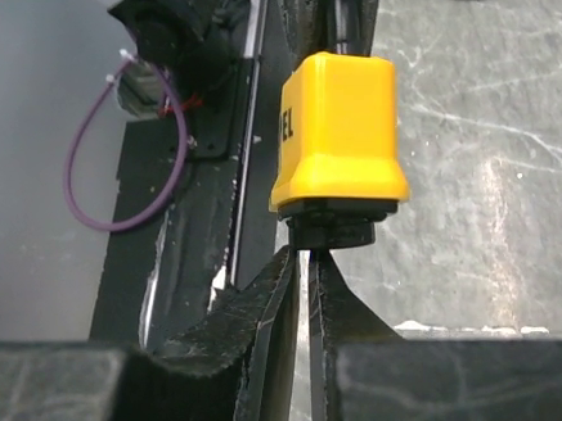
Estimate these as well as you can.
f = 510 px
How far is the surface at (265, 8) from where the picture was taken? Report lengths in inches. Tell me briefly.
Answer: About 21.5 inches.
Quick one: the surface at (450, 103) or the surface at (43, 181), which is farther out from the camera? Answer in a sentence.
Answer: The surface at (43, 181) is further.
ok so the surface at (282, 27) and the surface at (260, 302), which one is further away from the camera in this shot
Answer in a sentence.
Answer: The surface at (282, 27) sits farther back.
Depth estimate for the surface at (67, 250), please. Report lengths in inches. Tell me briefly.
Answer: Roughly 19.3 inches from the viewpoint.
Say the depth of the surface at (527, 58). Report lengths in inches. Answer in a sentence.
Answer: The surface at (527, 58) sits about 17.1 inches away.
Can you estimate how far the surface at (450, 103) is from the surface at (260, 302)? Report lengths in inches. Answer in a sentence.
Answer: It comes to 15.4 inches.
